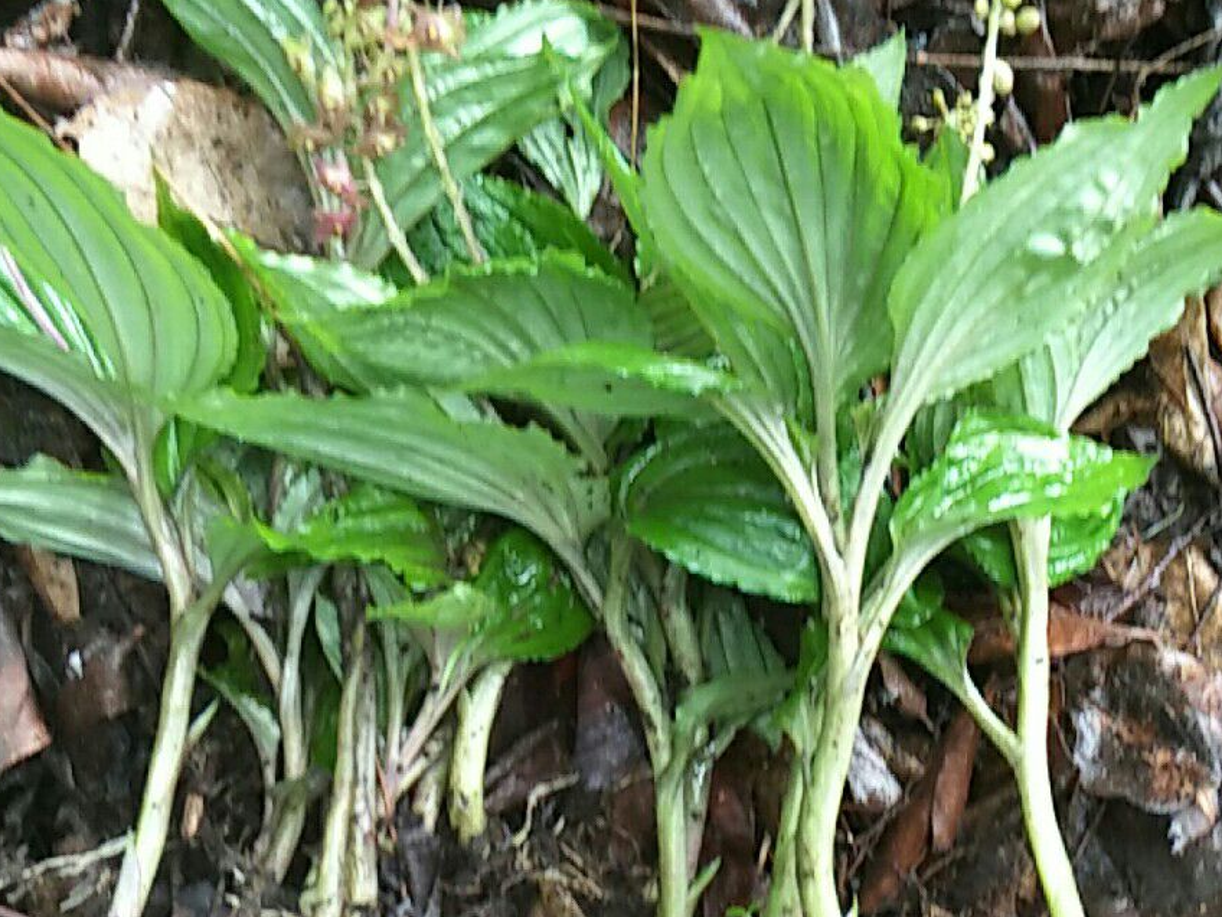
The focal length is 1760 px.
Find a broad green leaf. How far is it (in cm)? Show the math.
Position in the image: (422, 456)
Edge pixels: (185, 405), (605, 511)
Size in pixels = √((605 − 185)² + (511 − 405)²) = 433 px
Physical size ≈ 7.8 cm
Depth = focal length × physical size ÷ size in pixels = 1760 × 7.8 ÷ 433 = 31.7 cm
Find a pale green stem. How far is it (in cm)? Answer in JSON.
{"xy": [1052, 832], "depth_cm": 33.6}
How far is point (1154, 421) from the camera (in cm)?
37.3
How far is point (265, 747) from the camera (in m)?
0.364
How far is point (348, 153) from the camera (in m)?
0.325
